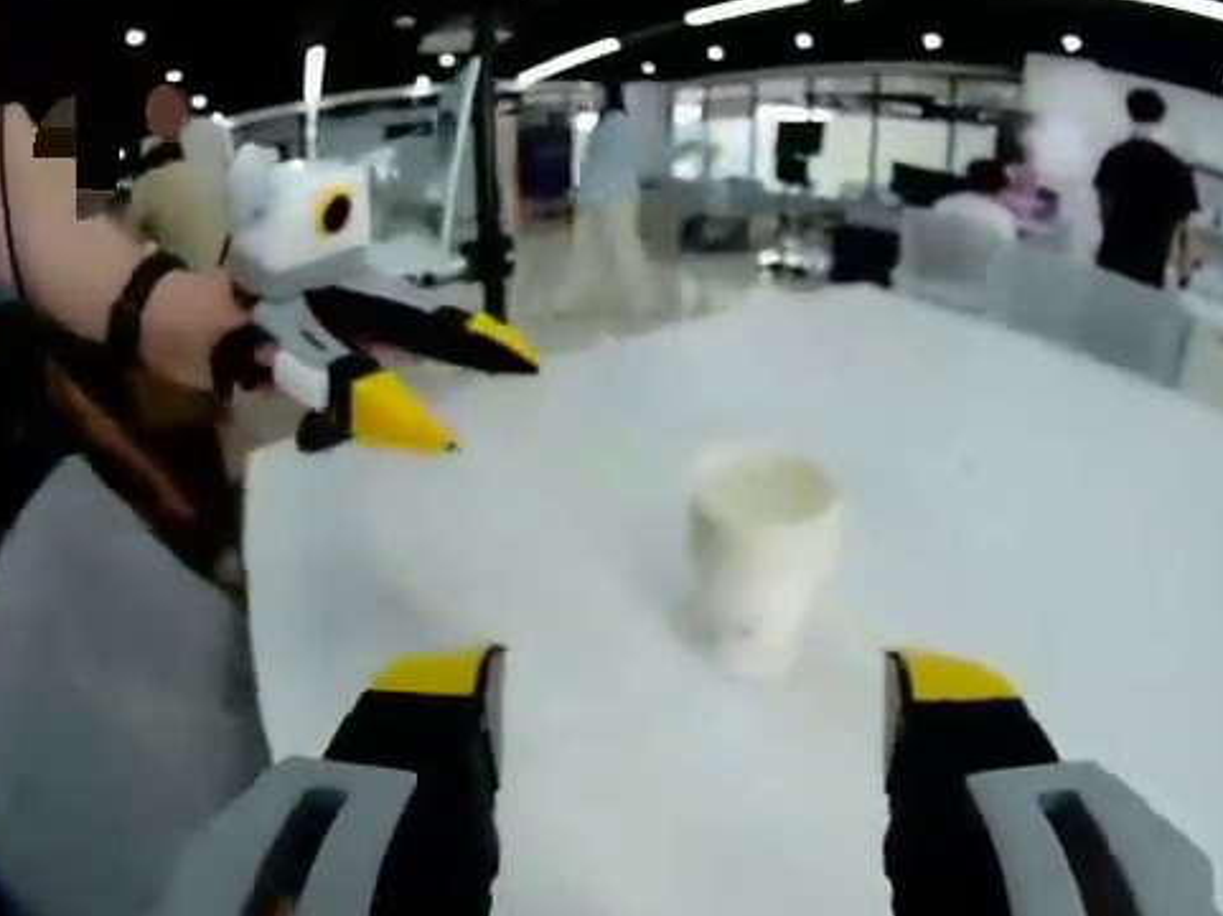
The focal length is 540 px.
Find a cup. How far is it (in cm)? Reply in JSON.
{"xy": [758, 553], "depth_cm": 23.5}
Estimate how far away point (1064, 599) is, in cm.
30.0
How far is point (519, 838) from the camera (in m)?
0.176
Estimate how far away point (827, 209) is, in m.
5.073
